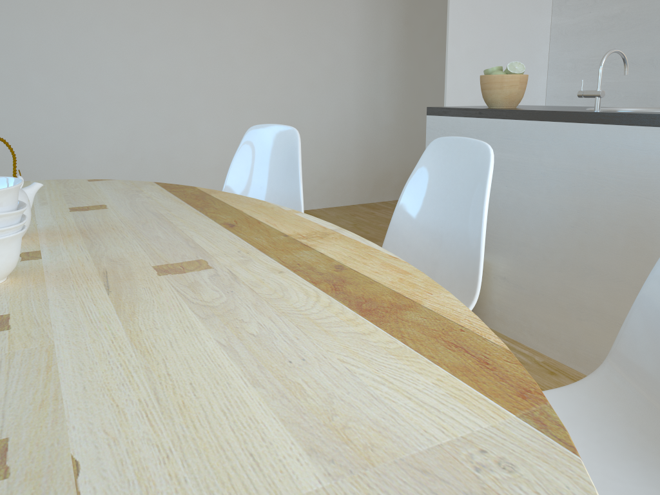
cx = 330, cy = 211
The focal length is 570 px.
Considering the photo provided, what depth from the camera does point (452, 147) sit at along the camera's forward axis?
157 centimetres

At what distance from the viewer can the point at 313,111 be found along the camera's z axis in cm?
493

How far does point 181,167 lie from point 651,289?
3.91m

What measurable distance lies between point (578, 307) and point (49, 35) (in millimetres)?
3687

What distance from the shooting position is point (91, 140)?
163 inches

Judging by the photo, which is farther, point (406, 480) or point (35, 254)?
point (35, 254)

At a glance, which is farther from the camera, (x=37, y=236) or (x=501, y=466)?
(x=37, y=236)

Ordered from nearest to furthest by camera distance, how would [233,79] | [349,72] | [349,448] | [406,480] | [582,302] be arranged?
[406,480], [349,448], [582,302], [233,79], [349,72]

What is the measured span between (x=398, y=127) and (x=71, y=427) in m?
5.04

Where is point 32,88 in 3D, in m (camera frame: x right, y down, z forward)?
(-2.03, -0.84, 3.90)

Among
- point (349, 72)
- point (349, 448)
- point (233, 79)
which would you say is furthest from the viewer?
point (349, 72)

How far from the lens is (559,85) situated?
13.8 ft

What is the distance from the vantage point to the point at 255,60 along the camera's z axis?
4604 mm

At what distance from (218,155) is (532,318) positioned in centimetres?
300

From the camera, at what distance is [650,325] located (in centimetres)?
100

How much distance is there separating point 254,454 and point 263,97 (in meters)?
4.39

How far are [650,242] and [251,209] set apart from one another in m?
1.28

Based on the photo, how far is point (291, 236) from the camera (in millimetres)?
1185

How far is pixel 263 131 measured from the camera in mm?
2260

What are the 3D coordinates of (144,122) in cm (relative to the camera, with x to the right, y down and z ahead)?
(-139, -67, 428)

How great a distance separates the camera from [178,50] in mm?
4305

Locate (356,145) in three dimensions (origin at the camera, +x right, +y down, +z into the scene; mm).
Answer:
(243, -602, 5190)
